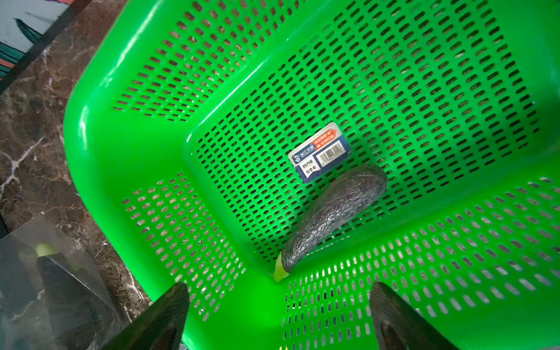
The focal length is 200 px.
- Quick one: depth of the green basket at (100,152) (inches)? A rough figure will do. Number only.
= 6
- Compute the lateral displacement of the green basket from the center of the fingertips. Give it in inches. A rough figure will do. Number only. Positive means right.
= -6
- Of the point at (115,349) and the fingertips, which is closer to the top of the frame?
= the fingertips
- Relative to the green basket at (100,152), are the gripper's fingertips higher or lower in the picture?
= lower
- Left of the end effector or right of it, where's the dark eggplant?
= right
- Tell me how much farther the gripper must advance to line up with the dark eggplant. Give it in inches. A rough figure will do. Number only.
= 3
